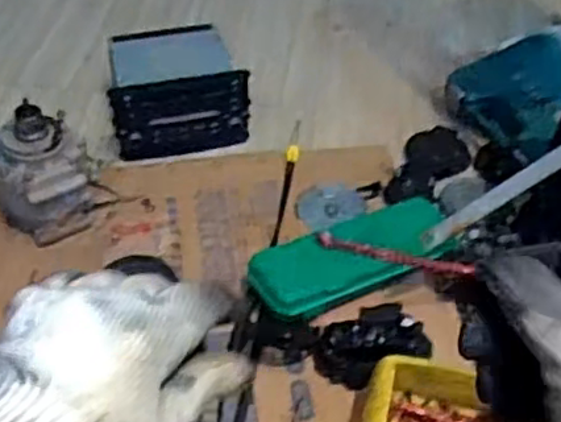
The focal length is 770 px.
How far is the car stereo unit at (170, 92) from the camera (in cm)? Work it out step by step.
Opposite edges: (106, 92), (249, 92)
Actual size ≈ 23.0 cm
Size in pixels = 249 − 106 = 143 px
Depth = focal length × actual size ÷ size in pixels = 770 × 23.0 ÷ 143 = 123.8 cm
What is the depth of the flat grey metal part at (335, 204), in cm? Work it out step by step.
Opposite edges: (299, 219), (360, 193)
Actual size ≈ 9.7 cm
Size in pixels = √((360 − 299)² + (219 − 193)²) = 66 px
Depth = focal length × actual size ÷ size in pixels = 770 × 9.7 ÷ 66 = 113.2 cm
